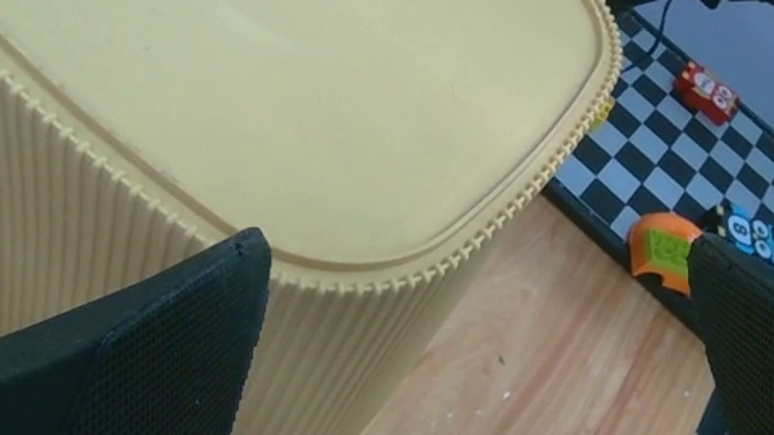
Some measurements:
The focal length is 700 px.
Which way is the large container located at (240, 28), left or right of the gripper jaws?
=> Going by the photo, left.
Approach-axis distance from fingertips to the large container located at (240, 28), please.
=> 7.4 cm more.
